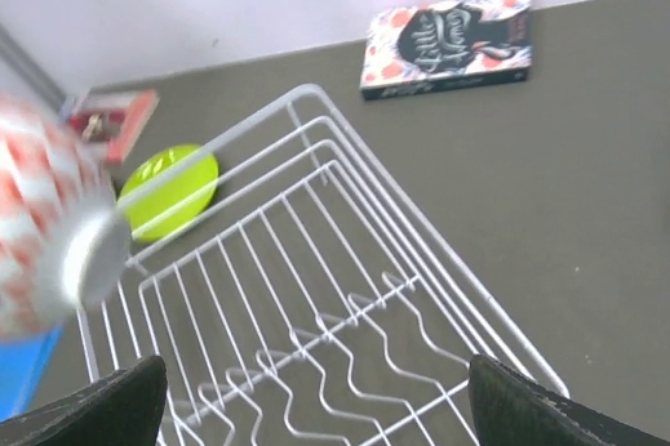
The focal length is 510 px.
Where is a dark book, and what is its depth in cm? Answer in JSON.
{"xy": [453, 43], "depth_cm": 60.7}
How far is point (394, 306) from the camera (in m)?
0.492
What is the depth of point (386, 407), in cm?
44.8
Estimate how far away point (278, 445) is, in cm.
46.4
